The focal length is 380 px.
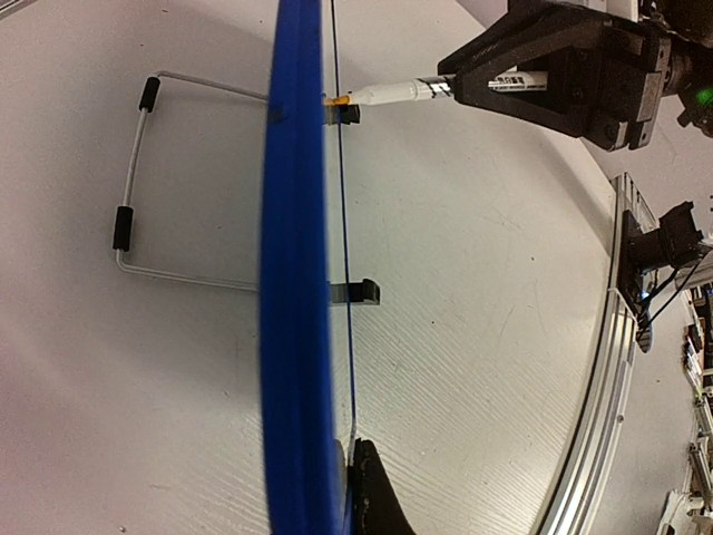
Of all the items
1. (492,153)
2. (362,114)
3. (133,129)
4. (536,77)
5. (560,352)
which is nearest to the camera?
(536,77)

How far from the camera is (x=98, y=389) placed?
0.573ft

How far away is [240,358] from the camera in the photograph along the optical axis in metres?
0.22

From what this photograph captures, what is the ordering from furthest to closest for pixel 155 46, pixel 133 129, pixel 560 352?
1. pixel 560 352
2. pixel 155 46
3. pixel 133 129

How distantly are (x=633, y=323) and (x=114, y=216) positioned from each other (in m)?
0.65

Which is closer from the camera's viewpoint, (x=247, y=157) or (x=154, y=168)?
(x=154, y=168)

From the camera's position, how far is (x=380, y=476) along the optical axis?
7.4cm

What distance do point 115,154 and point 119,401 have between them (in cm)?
15.8

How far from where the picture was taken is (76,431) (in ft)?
0.53

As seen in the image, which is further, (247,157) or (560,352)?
(560,352)

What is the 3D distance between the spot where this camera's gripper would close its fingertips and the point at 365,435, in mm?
163

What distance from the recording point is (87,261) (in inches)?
7.53

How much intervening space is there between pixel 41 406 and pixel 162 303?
9.9 centimetres

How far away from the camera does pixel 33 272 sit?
17.3 centimetres

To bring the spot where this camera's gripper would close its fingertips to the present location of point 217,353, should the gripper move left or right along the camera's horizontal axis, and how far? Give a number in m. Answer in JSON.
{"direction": "left", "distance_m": 0.078}

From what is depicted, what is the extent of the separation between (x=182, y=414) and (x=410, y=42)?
0.45 meters

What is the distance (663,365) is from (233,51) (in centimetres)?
80.0

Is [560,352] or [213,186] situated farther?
[560,352]

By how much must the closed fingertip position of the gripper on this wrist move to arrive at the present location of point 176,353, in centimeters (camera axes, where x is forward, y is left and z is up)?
(10.9, 10.0, -0.3)

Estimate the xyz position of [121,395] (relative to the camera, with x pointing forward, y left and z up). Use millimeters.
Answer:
(180, 128, -76)

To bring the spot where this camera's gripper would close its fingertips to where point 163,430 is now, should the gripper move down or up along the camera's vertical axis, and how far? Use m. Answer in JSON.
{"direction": "down", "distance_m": 0.046}

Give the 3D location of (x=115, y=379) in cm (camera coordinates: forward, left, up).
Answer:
(18.1, 13.2, -6.8)

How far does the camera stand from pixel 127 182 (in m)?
0.21

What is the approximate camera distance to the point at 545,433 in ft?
1.06

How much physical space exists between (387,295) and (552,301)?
0.736 ft

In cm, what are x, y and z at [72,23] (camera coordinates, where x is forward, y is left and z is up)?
(21.9, 23.2, 20.0)

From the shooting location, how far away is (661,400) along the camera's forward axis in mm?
474
